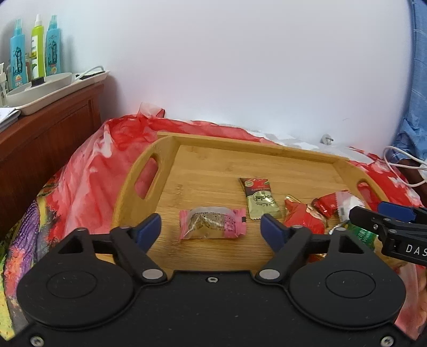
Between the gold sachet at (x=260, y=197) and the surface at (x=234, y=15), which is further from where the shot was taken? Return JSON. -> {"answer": "surface at (x=234, y=15)"}
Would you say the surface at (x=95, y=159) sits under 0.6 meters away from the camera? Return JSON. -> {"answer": true}
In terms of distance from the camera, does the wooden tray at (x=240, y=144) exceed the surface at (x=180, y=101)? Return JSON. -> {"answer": false}
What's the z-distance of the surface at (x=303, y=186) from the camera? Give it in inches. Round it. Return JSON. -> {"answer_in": 11}
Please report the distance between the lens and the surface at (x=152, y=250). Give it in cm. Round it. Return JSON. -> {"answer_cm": 17}
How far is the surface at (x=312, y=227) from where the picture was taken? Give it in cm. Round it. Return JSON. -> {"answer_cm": 16}
